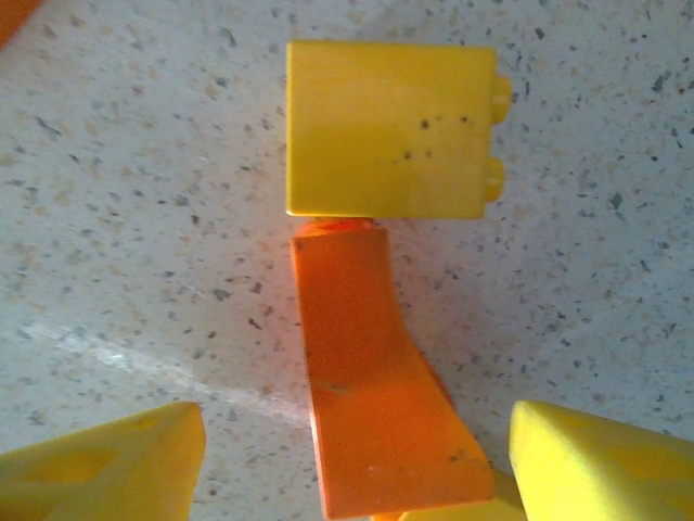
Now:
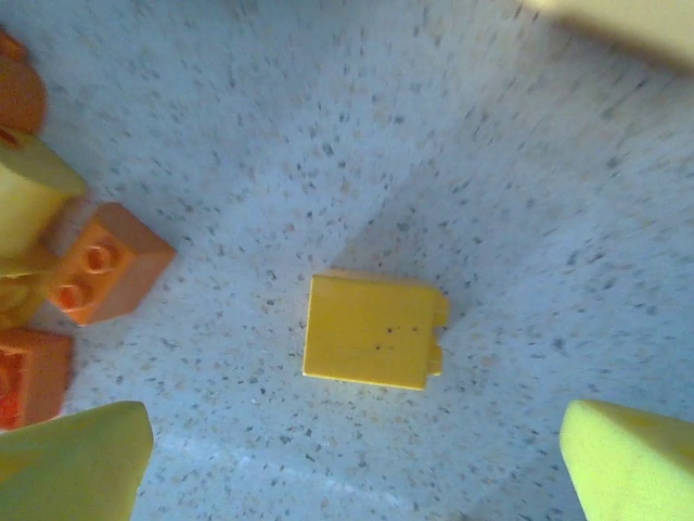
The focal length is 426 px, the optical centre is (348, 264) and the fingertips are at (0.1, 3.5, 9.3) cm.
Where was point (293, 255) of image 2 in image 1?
[265, 10]
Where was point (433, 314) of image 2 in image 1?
[490, 94]
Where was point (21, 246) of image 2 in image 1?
out of view
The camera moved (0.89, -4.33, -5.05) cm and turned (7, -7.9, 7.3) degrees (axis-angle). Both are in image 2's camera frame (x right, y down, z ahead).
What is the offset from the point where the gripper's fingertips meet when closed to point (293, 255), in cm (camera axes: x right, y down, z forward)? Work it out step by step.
Match in image 1: (265, 10)
Lens distortion: small
Without the rotation = (265, 10) rotated by (-7, 7.9, -7.3) degrees = (302, 88)
Parallax in y = 88 − 255 = -167 px
Pixels from centre = 88 − 264 = -176 px
Depth = (focal length × move down − pixels from centre × move ahead) / parallax = (426 × (-4.33) − (-176) × (-5.05)) / (-167) = (-1844.58 − 888.8) / (-167) = -2733.38 / (-167) = 16.4 cm
Right of the camera = (x − centre x) × depth / focal length = (293 − 348) × 16.4 / 426 = -2.1 cm
Down from the camera = (y − centre y) × depth / focal length = (255 − 264) × 16.4 / 426 = -0.3 cm
From the fingertips = (right, down, depth) − fingertips = (-2.1, -0.3, 16.4) − (0.1, 3.5, 9.3) = (-2.2, -3.8, 7.1) cm
Would the fingertips close on that exact spot? no
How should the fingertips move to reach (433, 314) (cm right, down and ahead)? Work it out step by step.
Match in image 1: (490, 94)
Lens distortion: small
Without the rotation = (490, 94) rotated by (-7, 7.9, -7.3) degrees = (530, 124)
Parallax in y = 124 − 314 = -190 px
Pixels from centre = 124 − 264 = -140 px
Depth = (focal length × move down − pixels from centre × move ahead) / parallax = (426 × (-4.33) − (-140) × (-5.05)) / (-190) = (-1844.58 − 707) / (-190) = -2551.58 / (-190) = 13.4 cm
Right of the camera = (x − centre x) × depth / focal length = (433 − 348) × 13.4 / 426 = 2.7 cm
Down from the camera = (y − centre y) × depth / focal length = (314 − 264) × 13.4 / 426 = 1.6 cm
From the fingertips = (right, down, depth) − fingertips = (2.7, 1.6, 13.4) − (0.1, 3.5, 9.3) = (2.6, -1.9, 4.1) cm
Would the fingertips close on that exact spot? no
